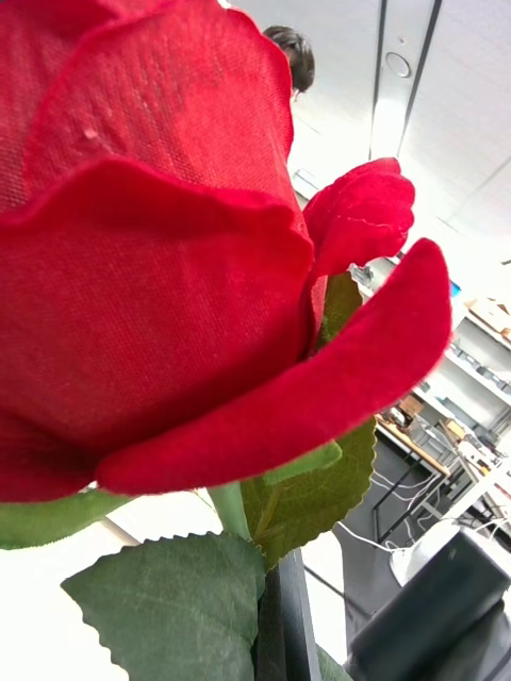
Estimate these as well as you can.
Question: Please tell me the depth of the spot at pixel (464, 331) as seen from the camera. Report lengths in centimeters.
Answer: 434.8 centimeters

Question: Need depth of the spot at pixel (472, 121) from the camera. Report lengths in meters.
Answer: 2.887 meters

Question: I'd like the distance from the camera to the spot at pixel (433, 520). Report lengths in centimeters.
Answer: 353.4 centimeters

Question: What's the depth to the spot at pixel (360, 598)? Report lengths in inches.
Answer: 86.2 inches

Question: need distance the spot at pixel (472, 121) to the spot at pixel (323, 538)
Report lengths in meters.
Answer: 3.127 meters

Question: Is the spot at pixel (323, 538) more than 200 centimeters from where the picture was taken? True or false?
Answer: False

